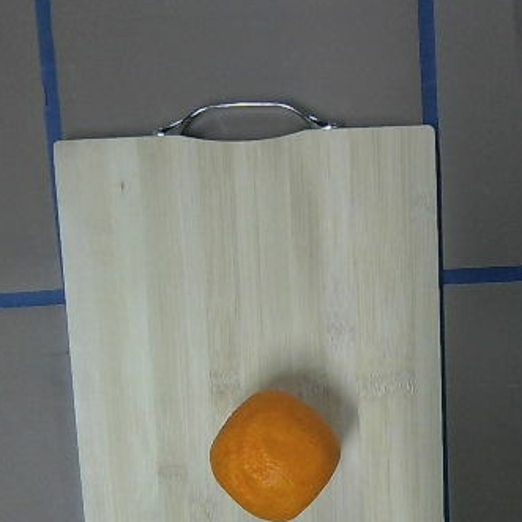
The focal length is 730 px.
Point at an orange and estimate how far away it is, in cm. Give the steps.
Pixel: (275, 458)
Endpoints: (234, 501), (315, 408)
Size in the image = √((315 − 234)² + (501 − 408)²) = 123 px
True size ≈ 7.1 cm
Depth = focal length × true size / size in the image = 730 × 7.1 / 123 = 42.1 cm
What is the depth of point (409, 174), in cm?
45.0
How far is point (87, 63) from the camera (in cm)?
45.5
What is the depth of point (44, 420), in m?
0.49
